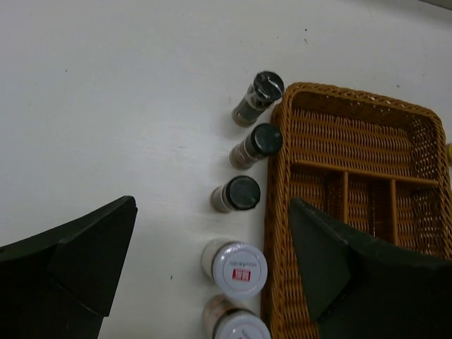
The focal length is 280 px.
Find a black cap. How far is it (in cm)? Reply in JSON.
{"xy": [242, 188], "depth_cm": 31.1}
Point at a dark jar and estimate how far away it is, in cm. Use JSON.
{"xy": [263, 143], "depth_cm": 32.7}
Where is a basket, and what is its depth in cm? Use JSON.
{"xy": [361, 155], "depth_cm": 47.6}
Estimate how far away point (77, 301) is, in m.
0.093
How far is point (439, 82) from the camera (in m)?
0.559
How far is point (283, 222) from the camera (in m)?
0.369
